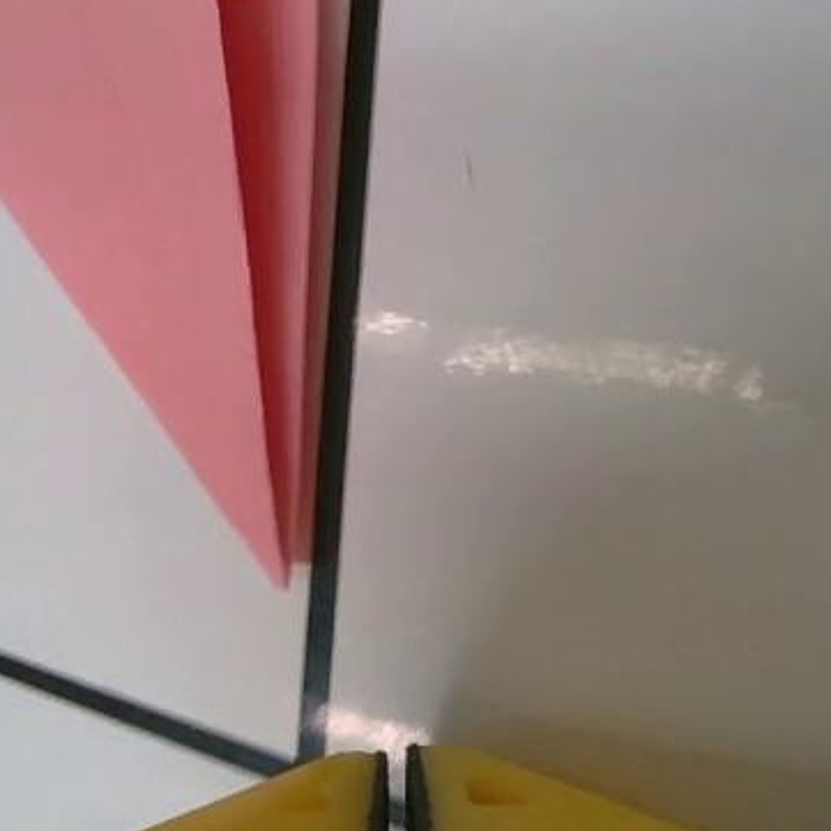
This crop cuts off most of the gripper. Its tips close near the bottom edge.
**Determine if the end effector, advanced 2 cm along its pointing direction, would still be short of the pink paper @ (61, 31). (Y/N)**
Y

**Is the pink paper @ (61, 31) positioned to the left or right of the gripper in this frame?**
left

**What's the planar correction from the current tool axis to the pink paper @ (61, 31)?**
left: 4.2 cm and up: 7.0 cm

